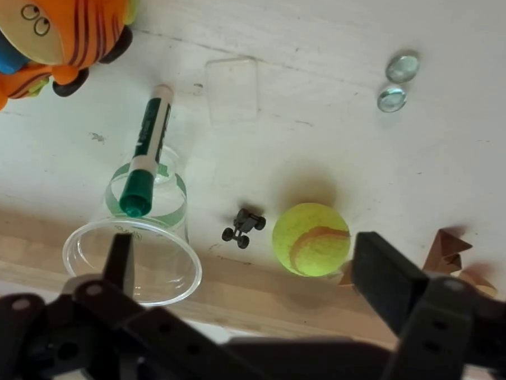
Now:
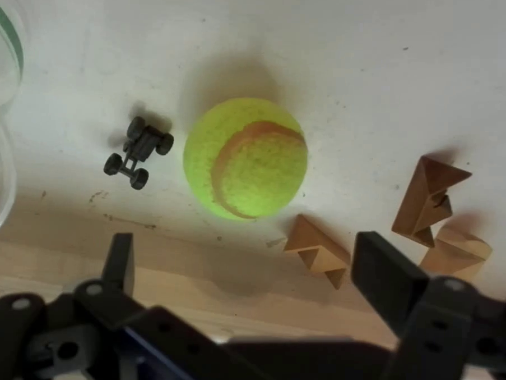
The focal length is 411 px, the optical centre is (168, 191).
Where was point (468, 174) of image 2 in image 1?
[470, 246]
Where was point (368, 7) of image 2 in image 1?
[391, 154]
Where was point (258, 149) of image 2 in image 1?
[317, 244]
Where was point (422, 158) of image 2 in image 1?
[440, 230]
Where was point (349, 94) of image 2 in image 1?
[383, 196]
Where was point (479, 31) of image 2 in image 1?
[470, 164]
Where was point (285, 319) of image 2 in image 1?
[341, 326]
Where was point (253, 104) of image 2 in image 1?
[315, 213]
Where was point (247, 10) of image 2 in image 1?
[313, 157]
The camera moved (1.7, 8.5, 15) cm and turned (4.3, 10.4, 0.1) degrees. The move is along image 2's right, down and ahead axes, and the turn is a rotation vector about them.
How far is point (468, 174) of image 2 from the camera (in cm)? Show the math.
Same point in image 1: (470, 246)
Lens distortion: small
Corrected for the turn = (470, 246) rotated by (-4.3, -10.4, -0.1) degrees = (370, 270)
Disparity in x = 370 - 468 = -98 px
Pixels from centre = 370 - 168 = 202 px
Depth = (focal length * move right - pixels from centre * move ahead) / disparity = (411 * 1.7 - 202 * 15) / (-98) = (698.7 - 3030) / (-98) = -2331.3 / (-98) = 23.8 cm
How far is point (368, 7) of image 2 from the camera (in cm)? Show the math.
Same point in image 1: (391, 154)
Lens distortion: small
Corrected for the turn = (391, 154) rotated by (-4.3, -10.4, -0.1) degrees = (302, 186)
Disparity in y = 186 - 7 = 179 px
Pixels from centre = 186 - 191 = -5 px
Depth = (focal length * move down - pixels from centre * move ahead) / disparity = (411 * 8.5 - (-5) * 15) / 179 = (3493.5 - (-75)) / 179 = 3568.5 / 179 = 19.9 cm
